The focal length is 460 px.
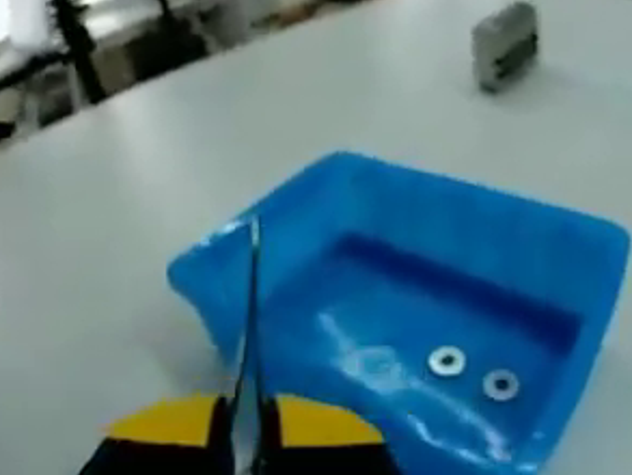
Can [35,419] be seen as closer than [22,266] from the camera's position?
Yes

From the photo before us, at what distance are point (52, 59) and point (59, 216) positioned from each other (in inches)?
17.05

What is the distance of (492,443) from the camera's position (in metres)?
0.157

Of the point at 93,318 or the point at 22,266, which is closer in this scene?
the point at 93,318

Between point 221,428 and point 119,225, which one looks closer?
point 221,428

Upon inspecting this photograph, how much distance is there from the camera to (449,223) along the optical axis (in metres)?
0.220

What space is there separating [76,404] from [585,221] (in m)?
0.252

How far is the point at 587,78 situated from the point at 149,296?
0.462 m

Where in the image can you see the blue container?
[538,417]

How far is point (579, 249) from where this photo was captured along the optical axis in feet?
0.575

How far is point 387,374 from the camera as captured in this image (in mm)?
194

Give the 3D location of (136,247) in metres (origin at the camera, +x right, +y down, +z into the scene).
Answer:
(-0.128, 0.009, 0.312)

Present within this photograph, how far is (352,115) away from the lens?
0.430m

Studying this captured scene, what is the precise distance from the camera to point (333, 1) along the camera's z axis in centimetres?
203.4

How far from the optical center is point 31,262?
1.029 feet

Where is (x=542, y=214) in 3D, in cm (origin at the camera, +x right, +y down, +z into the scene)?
(9.9, -0.7, 18.2)

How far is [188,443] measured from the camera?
3.16 inches

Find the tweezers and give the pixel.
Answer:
(249,311)

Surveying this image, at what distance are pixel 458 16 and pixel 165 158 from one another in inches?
22.30
